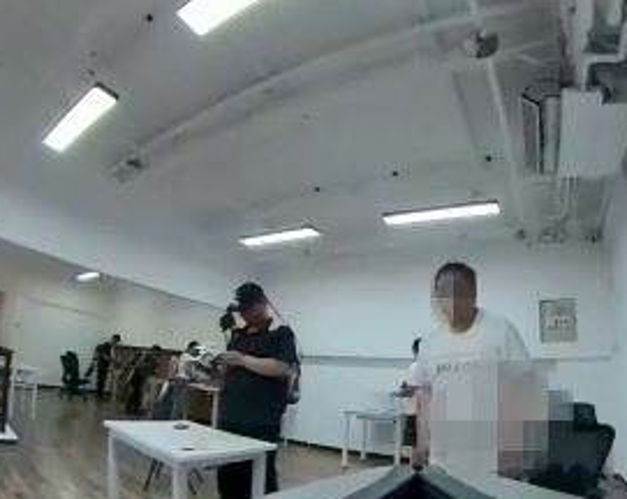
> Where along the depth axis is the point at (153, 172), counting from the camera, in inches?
about 178.9 inches
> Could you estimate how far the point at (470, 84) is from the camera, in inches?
about 101.2 inches
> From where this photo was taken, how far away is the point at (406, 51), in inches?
about 97.9 inches
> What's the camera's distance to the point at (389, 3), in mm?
about 2204 millimeters
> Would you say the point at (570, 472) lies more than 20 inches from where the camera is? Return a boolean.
true
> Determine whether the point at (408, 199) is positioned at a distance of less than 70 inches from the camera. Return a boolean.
false
